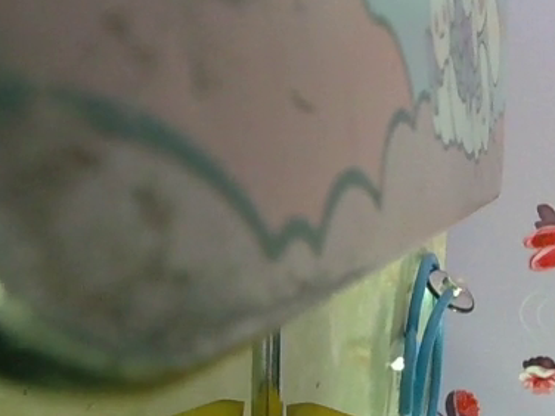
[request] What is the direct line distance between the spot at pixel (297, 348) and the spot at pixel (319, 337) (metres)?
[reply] 0.025
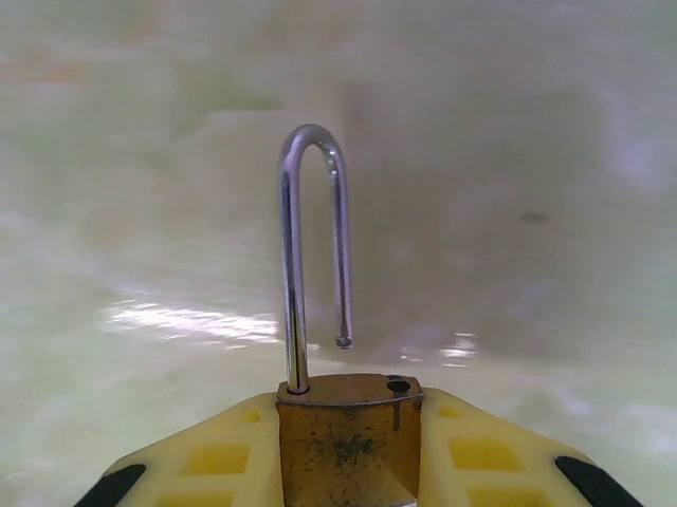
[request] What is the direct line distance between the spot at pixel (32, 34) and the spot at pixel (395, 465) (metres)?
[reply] 0.128
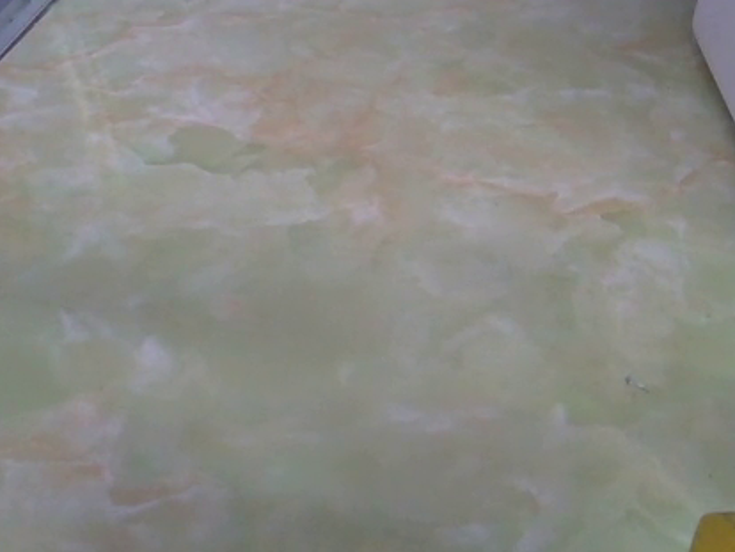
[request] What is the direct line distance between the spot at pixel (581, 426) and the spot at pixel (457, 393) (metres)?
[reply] 0.034
